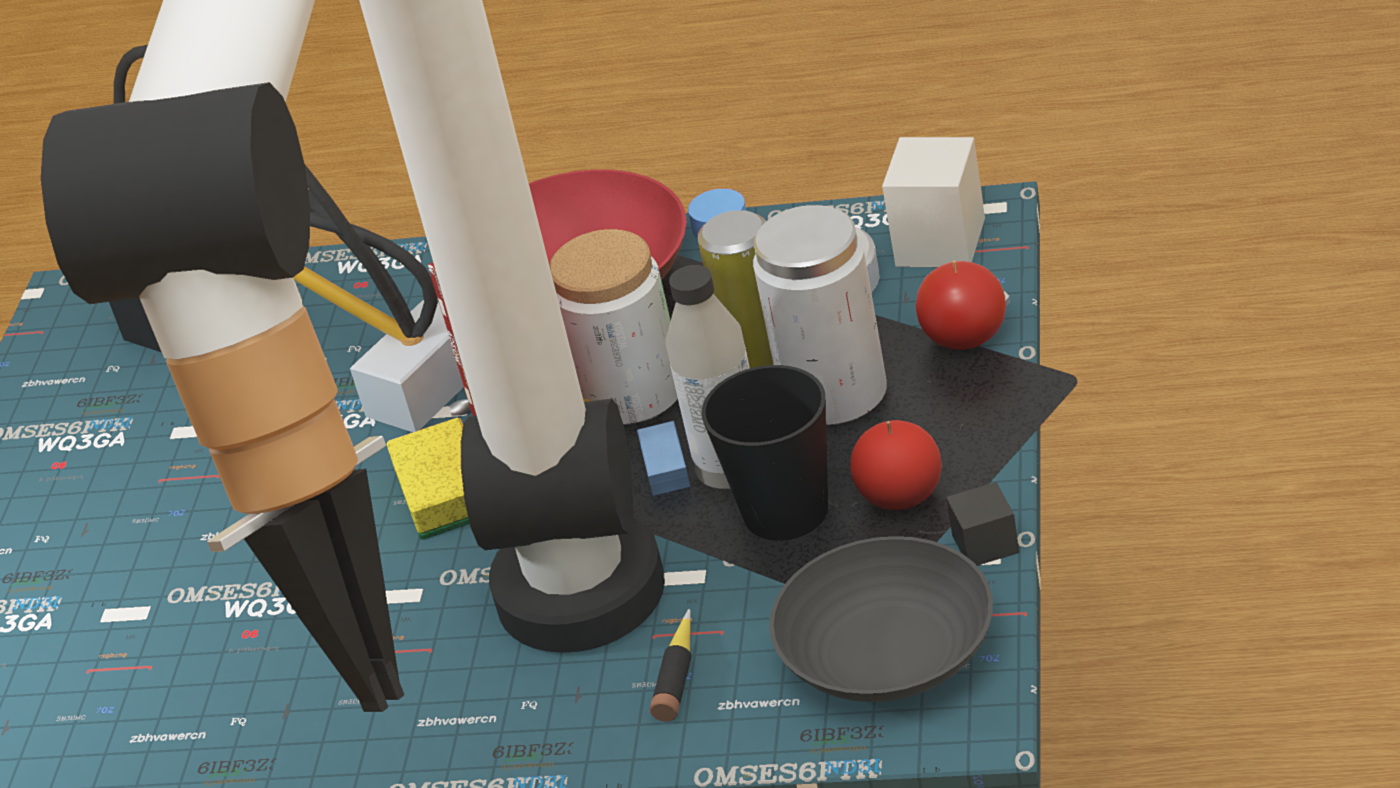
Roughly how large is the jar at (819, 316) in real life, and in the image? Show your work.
Physical size ≈ 16.5 cm
Edges: (798, 207), (841, 423)
Size in the image = sqrt((841 - 798)^2 + (423 - 207)^2) = 220 px
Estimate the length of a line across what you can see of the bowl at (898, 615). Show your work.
Physical size ≈ 15.0 cm
Edges: (772, 641), (992, 597)
Size in the image = sqrt((992 - 772)^2 + (641 - 597)^2) = 224 px
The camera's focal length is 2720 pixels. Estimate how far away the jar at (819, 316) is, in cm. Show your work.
Distance = focal length * physical size / size in the image = 2720 * 16.5 / 220 = 204.0 cm
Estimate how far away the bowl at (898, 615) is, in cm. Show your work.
Distance = focal length * physical size / size in the image = 2720 * 15.0 / 224 = 182.1 cm
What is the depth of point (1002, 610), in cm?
185.0
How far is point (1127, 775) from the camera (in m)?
2.605
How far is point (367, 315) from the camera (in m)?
2.114
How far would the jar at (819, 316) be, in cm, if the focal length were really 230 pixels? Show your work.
Distance = focal length * physical size / size in the image = 230 * 16.5 / 220 = 17.2 cm
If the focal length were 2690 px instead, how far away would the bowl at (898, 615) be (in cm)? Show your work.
Distance = focal length * physical size / size in the image = 2690 * 15.0 / 224 = 180.1 cm
